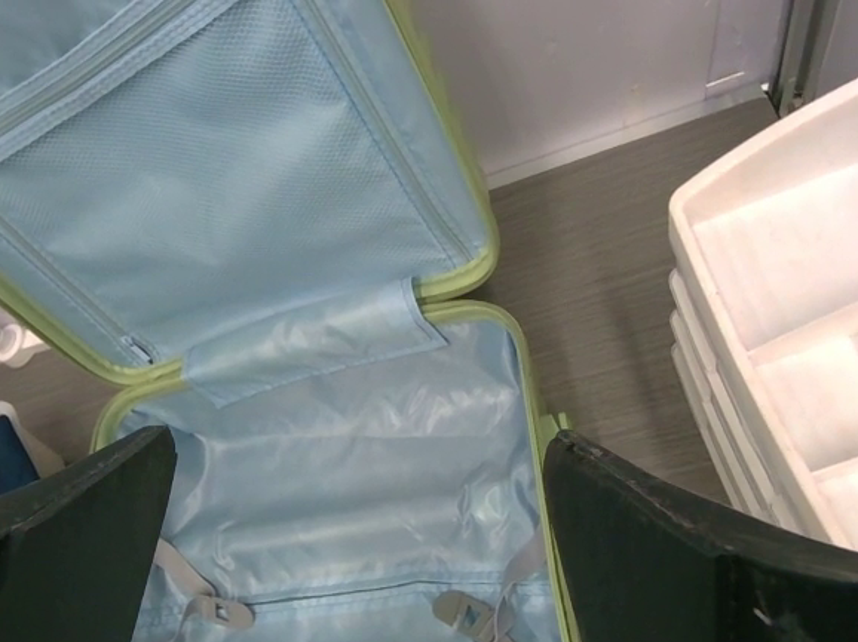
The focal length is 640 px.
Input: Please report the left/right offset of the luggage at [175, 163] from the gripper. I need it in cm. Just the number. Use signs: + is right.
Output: -13.8
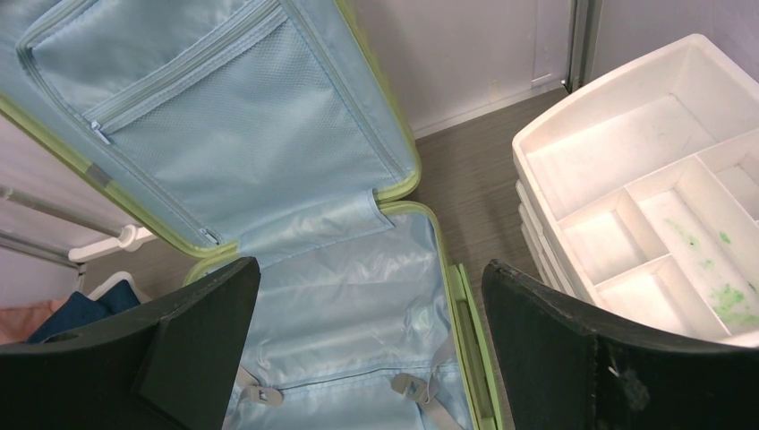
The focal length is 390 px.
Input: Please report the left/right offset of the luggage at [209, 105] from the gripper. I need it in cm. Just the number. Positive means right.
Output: -20.0
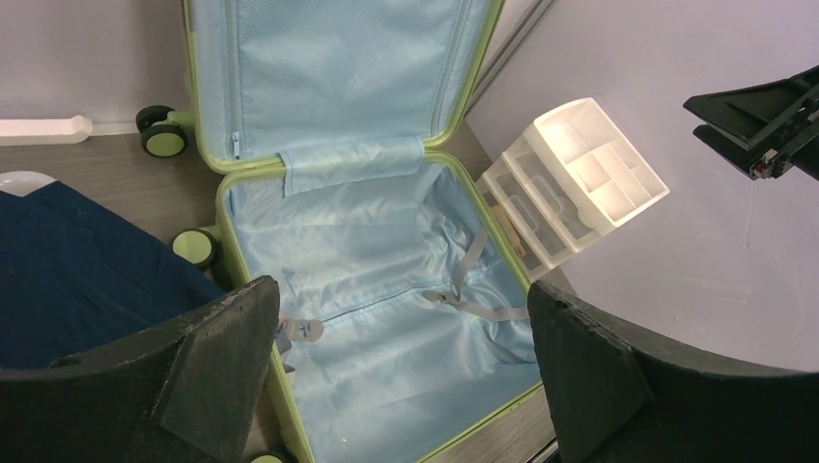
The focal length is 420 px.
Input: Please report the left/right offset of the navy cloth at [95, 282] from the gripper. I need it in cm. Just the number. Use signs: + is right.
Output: -30.1
